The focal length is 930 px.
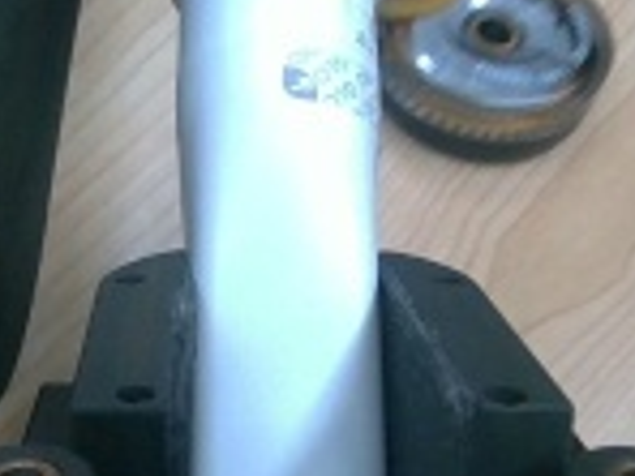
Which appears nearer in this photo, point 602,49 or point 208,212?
point 208,212

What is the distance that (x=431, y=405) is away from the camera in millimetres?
84

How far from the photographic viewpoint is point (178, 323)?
3.58 inches

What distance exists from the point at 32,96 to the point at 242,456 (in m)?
0.062

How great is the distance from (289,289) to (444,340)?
0.018 meters

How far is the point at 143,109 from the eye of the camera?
19.6cm

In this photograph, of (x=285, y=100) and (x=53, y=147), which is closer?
(x=285, y=100)

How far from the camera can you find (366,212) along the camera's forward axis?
0.350 ft

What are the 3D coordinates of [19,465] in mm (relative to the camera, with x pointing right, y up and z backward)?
(-24, -18, -71)

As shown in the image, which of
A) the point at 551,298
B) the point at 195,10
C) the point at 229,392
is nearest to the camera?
the point at 229,392

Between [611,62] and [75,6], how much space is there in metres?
0.116

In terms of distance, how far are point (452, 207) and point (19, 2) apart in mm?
101

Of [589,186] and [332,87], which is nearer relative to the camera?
[332,87]

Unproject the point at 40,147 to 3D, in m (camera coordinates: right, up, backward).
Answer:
(-0.039, 0.013, -0.129)

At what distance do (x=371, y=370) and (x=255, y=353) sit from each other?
0.012 meters

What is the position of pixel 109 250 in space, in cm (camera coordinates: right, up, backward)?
(-4.0, -0.2, -17.6)

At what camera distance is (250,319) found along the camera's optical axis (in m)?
0.096

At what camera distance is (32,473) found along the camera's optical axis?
7.1cm

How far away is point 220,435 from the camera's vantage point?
0.092m

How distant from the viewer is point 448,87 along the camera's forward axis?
197 mm

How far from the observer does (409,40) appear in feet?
0.663

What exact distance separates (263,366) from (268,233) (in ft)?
0.047

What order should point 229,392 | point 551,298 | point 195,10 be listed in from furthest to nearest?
1. point 551,298
2. point 195,10
3. point 229,392
